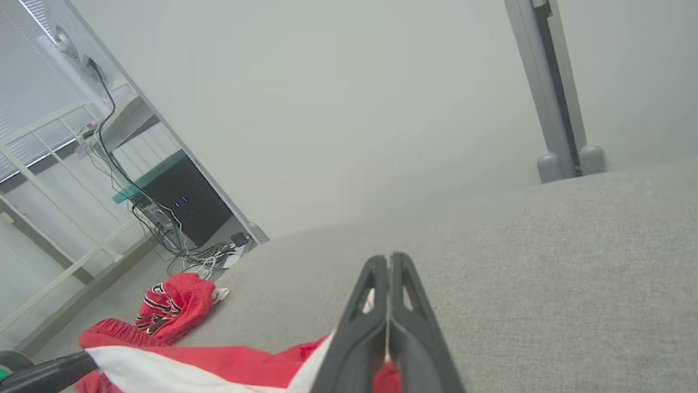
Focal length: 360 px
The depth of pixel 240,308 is 48.7 centimetres.
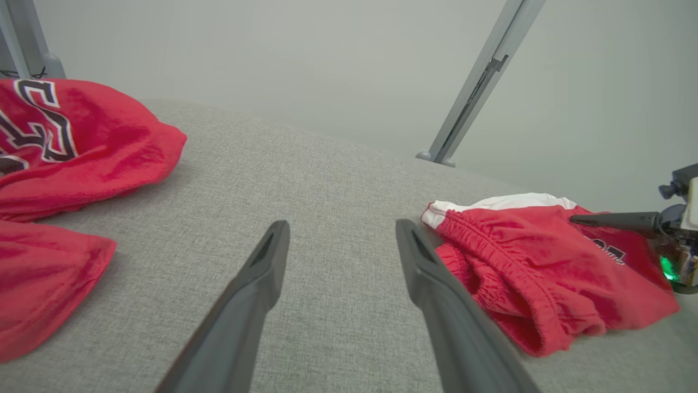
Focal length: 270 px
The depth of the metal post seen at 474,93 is 62.0 centimetres.
